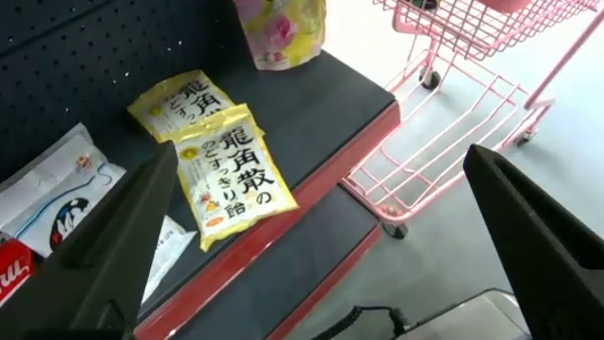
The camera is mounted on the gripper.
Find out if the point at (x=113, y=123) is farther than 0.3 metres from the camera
yes
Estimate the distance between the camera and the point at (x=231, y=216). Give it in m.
0.462 metres
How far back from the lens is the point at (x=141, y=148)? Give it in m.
0.542 metres
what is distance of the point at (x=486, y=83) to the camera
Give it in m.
1.340 metres
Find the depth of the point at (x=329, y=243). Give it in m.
0.890 metres
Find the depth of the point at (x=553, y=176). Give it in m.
1.147 metres
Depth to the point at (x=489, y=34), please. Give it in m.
0.476 metres
